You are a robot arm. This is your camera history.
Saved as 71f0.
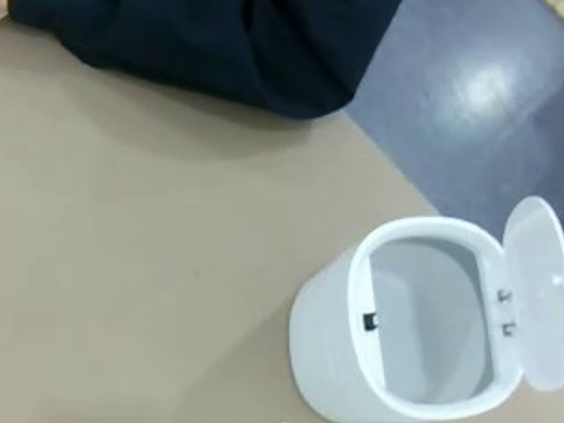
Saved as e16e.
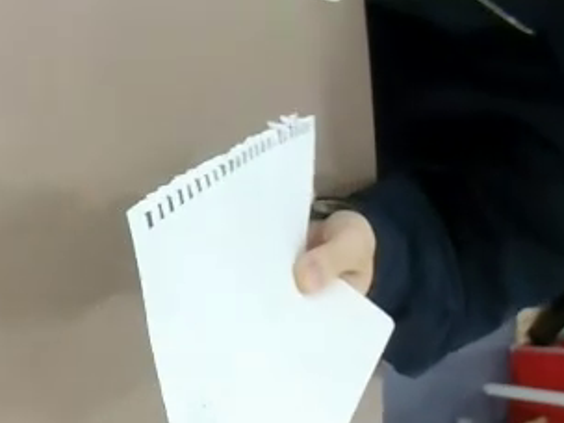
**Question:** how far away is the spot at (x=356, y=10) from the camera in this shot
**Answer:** 60.6 centimetres

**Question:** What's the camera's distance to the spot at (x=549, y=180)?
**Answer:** 53.7 centimetres

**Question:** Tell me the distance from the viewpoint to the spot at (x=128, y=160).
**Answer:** 45.9 centimetres

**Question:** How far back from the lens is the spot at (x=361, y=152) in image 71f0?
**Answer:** 61.1 centimetres

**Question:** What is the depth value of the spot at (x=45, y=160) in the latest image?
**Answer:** 42.3 centimetres

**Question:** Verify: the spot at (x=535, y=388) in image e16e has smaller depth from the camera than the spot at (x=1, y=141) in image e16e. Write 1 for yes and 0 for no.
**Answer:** 0

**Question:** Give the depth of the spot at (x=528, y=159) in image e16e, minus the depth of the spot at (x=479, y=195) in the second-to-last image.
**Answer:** -119.1 centimetres

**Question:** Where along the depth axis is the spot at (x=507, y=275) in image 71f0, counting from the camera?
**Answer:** 45.3 centimetres

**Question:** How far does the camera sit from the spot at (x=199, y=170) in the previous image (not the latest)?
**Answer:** 56.3 centimetres

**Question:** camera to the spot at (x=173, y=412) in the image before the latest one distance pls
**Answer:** 49.3 centimetres

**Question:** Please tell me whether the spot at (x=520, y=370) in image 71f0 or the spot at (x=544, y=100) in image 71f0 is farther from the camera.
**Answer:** the spot at (x=544, y=100) in image 71f0

